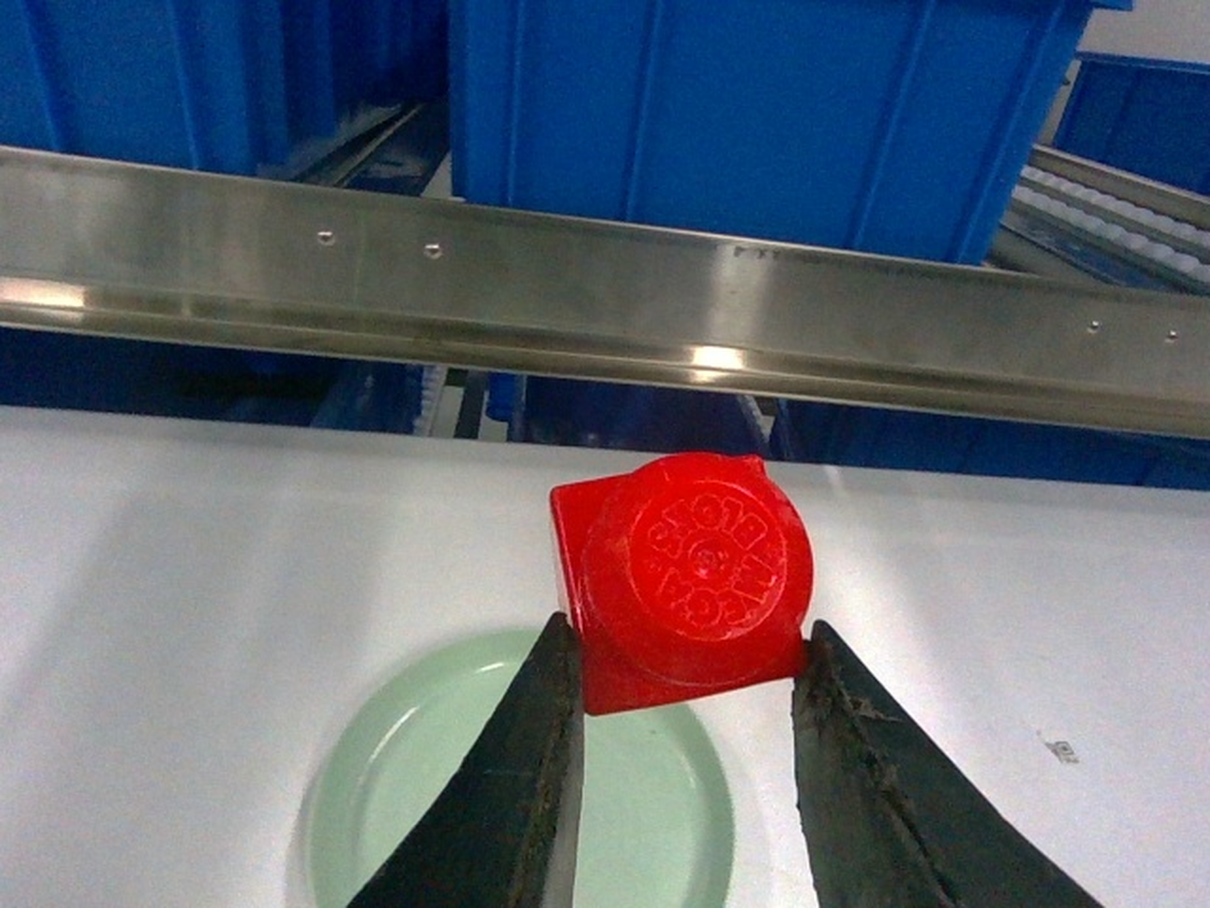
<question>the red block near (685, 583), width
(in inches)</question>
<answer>Roughly 1.3in.</answer>
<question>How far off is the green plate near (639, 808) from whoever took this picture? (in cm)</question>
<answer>35.1cm from the camera.</answer>
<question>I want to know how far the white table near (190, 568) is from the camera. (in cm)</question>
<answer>42.2cm or so.</answer>
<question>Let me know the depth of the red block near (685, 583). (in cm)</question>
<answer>About 9.3cm.</answer>
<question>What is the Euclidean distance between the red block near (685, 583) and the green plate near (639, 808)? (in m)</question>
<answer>They're about 0.297m apart.</answer>
